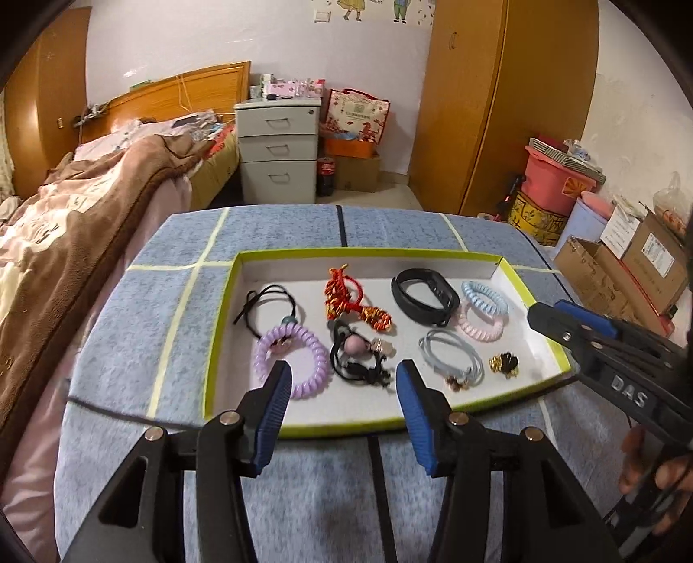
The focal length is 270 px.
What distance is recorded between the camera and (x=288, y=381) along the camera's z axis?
0.116m

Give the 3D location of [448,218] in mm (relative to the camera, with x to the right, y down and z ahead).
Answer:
(156, -117, 360)

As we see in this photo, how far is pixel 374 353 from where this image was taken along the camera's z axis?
7.61 inches

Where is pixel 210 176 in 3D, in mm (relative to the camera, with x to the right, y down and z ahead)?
(-520, -479, 882)

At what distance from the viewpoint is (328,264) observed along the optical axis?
0.241 metres

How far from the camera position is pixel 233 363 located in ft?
0.585

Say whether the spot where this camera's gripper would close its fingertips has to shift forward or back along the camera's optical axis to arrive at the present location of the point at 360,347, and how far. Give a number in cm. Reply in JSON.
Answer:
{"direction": "forward", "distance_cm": 5.6}

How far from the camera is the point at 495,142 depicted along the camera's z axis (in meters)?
0.766

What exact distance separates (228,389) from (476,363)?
19.1 cm

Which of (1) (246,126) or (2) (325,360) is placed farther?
(1) (246,126)

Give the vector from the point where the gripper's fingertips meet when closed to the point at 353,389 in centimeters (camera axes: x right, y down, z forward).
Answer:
(0.8, 2.8, 4.6)

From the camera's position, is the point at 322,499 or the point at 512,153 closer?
the point at 322,499

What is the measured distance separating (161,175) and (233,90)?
1018 mm

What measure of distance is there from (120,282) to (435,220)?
41.2 centimetres

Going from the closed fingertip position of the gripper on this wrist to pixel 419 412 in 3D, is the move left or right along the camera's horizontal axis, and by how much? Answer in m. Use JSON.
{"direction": "right", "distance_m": 0.026}

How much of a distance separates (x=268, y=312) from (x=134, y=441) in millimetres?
153

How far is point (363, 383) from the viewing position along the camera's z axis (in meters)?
0.180

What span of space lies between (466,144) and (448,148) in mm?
176

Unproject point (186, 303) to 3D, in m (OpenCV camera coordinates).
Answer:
(-0.143, 0.005, 0.214)

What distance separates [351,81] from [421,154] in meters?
0.627

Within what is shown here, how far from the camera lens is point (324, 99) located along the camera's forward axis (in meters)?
1.203

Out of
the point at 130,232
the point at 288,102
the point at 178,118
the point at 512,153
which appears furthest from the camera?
the point at 178,118

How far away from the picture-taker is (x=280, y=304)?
0.737ft

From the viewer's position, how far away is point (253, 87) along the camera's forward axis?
1118 millimetres

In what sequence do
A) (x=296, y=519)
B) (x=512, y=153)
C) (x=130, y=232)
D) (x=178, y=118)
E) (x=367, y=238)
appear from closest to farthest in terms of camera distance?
(x=296, y=519)
(x=367, y=238)
(x=130, y=232)
(x=512, y=153)
(x=178, y=118)

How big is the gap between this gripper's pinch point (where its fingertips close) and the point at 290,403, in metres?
0.060

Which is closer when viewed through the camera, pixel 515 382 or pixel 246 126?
pixel 515 382
